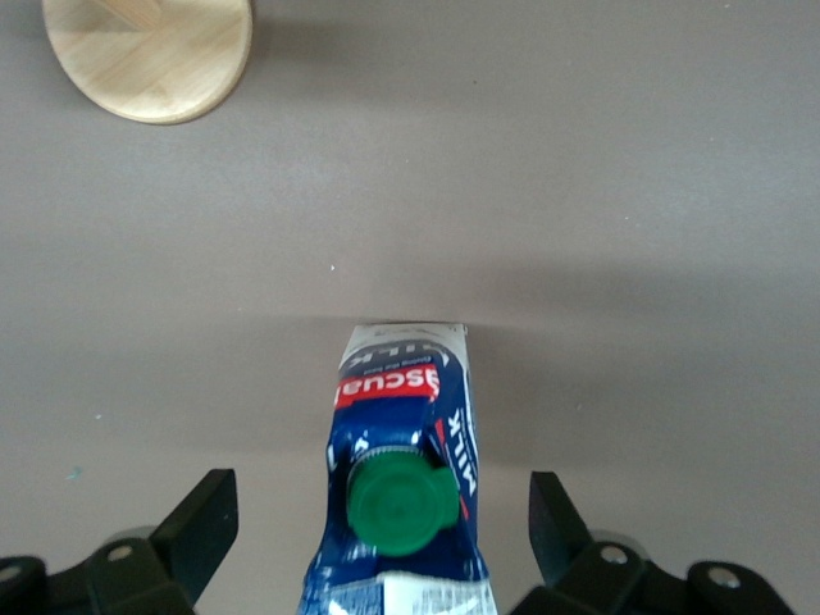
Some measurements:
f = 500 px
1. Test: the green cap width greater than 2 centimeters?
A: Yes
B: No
A: Yes
